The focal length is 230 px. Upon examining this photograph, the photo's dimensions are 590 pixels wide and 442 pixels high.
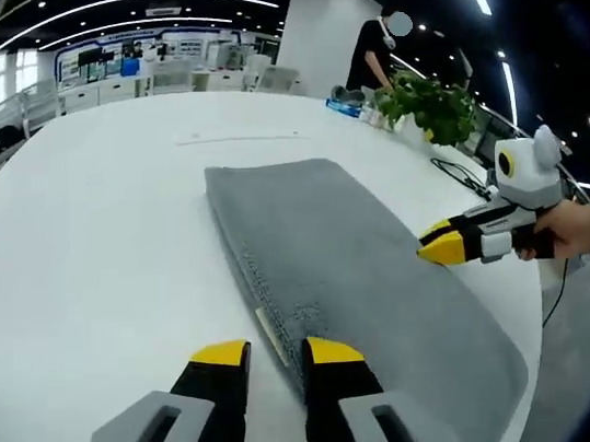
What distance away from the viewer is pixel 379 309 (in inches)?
5.16

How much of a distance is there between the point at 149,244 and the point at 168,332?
7.9 cm

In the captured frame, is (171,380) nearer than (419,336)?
Yes

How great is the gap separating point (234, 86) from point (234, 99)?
2.038 meters

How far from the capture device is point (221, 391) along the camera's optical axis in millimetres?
61

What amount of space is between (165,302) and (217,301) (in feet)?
0.115

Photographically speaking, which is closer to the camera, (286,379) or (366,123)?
(286,379)

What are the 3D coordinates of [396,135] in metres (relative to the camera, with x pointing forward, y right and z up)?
(0.816, 0.405, 0.346)

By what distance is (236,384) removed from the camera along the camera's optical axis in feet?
0.215

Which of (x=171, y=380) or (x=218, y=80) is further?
(x=218, y=80)

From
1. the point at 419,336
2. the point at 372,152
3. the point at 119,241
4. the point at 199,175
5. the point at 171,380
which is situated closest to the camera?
the point at 171,380

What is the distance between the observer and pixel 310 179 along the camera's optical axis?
241mm

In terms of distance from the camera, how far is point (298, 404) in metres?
0.095

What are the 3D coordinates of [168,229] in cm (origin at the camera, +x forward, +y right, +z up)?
(17.7, -10.8, -0.6)

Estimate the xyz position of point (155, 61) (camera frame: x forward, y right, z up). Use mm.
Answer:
(1832, -1568, 1876)

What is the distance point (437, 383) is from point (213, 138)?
0.425 m

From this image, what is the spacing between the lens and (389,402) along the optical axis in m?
0.051

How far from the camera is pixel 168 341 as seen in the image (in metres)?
0.106

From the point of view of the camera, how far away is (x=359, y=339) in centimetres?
11.3

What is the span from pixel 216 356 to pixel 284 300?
53mm

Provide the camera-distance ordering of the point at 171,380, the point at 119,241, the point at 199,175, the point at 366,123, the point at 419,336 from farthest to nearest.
the point at 366,123
the point at 199,175
the point at 119,241
the point at 419,336
the point at 171,380

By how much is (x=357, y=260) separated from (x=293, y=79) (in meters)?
3.026

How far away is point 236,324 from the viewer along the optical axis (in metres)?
0.128
